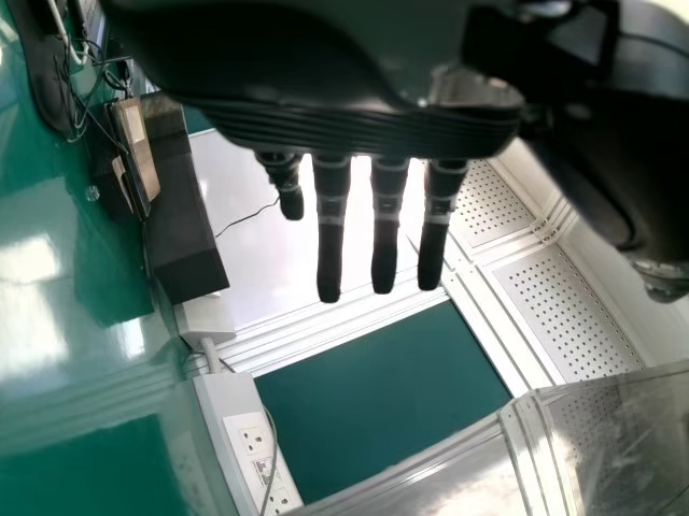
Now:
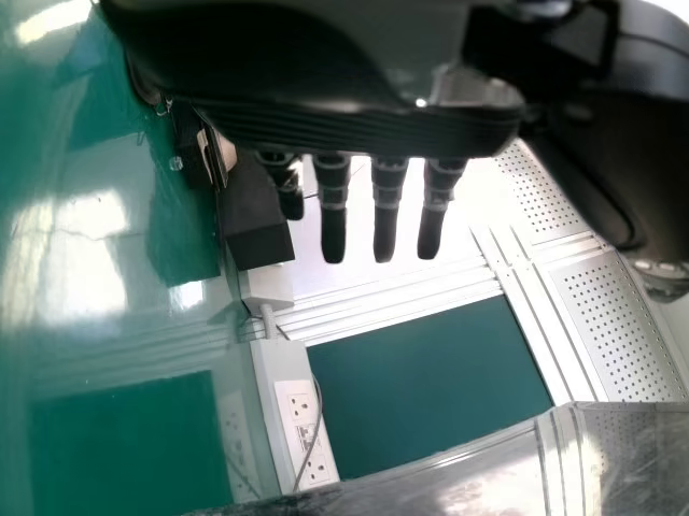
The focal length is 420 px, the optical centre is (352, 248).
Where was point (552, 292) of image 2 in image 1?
[499, 291]
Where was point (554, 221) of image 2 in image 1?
[492, 222]
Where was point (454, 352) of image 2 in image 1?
[407, 363]
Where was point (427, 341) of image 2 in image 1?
[378, 356]
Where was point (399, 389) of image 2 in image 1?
[356, 409]
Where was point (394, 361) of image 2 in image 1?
[346, 381]
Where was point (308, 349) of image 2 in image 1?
[256, 380]
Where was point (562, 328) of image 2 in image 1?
[513, 325]
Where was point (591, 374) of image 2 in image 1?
[550, 367]
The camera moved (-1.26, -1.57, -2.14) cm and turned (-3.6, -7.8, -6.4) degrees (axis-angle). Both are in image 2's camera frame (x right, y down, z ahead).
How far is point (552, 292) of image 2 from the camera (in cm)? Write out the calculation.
In image 1: (499, 291)
Lens distortion: too large to triangulate
Depth by eye ≈ 87.2 cm
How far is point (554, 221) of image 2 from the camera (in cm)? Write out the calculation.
In image 1: (492, 222)
Lens distortion: too large to triangulate
Depth by eye ≈ 99.7 cm
